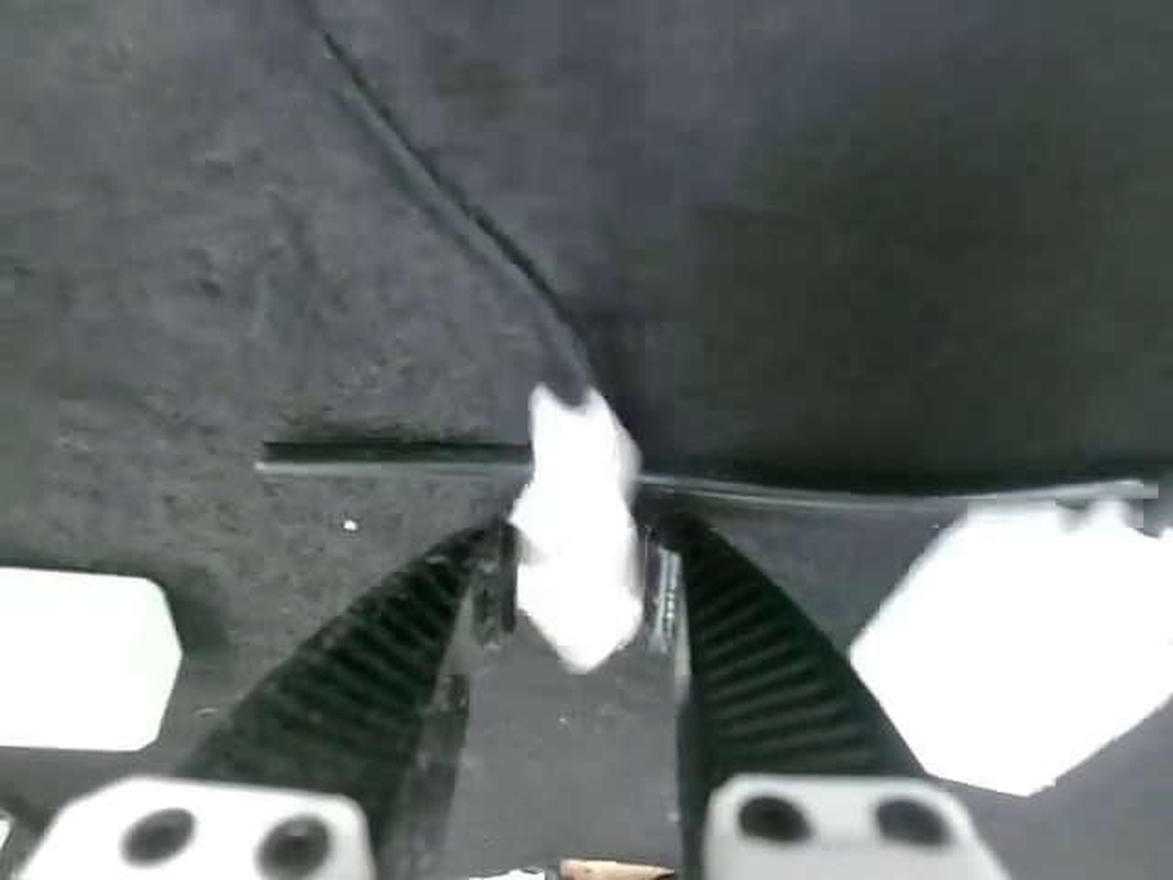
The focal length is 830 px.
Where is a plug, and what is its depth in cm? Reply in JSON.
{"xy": [581, 497], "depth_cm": 11.6}
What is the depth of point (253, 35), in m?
0.08
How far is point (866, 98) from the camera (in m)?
0.08
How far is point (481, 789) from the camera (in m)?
0.21
